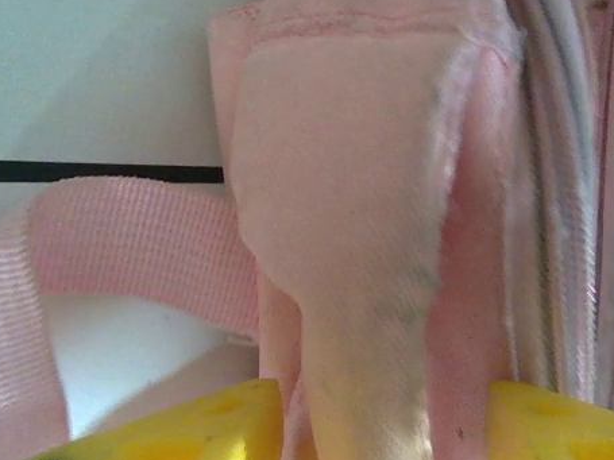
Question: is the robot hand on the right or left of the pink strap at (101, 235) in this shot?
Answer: right

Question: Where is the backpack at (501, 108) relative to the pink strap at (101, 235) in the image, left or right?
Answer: right

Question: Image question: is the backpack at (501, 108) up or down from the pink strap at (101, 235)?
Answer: up

